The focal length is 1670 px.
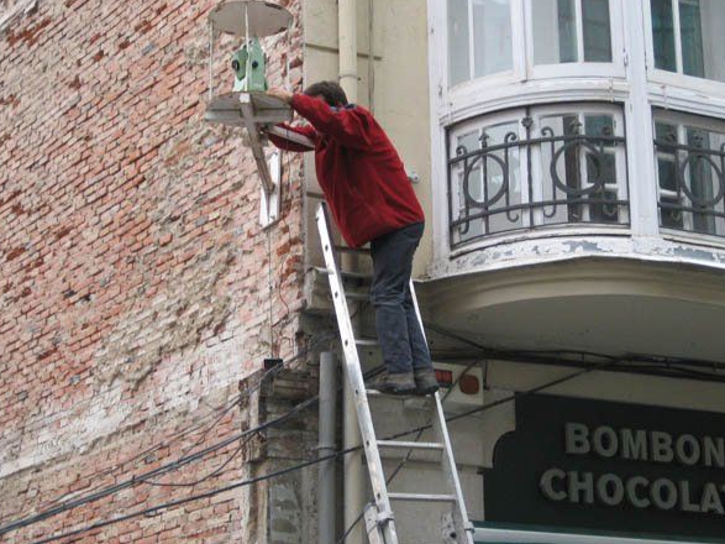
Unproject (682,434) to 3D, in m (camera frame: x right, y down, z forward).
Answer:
(1.94, 0.98, 10.10)

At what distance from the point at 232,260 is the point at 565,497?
94.3 inches

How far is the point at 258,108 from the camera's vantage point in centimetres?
868

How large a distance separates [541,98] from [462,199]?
721 millimetres

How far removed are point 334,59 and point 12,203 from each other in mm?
3482

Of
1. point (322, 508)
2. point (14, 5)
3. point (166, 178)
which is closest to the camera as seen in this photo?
point (322, 508)

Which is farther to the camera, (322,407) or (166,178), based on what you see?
(166,178)

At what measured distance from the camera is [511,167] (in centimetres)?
934

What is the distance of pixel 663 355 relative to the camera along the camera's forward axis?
9869mm

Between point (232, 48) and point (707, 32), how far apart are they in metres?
2.89

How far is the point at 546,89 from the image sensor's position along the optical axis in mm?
9342

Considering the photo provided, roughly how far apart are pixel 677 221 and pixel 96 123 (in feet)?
13.9

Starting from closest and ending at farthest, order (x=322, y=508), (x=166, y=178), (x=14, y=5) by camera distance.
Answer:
1. (x=322, y=508)
2. (x=166, y=178)
3. (x=14, y=5)

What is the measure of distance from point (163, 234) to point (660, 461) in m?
3.39

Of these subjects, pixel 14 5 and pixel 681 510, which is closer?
pixel 681 510

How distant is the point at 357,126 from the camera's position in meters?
8.66

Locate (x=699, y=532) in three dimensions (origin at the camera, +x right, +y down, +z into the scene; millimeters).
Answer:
(2028, 1564, 10016)

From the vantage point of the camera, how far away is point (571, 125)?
9301mm

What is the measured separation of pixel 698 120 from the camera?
375 inches

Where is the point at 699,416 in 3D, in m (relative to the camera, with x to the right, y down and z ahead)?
(2.07, 0.88, 10.22)

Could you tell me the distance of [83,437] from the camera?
10773 mm

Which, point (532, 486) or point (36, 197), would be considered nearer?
point (532, 486)

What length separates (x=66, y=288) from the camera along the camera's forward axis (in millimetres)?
11297
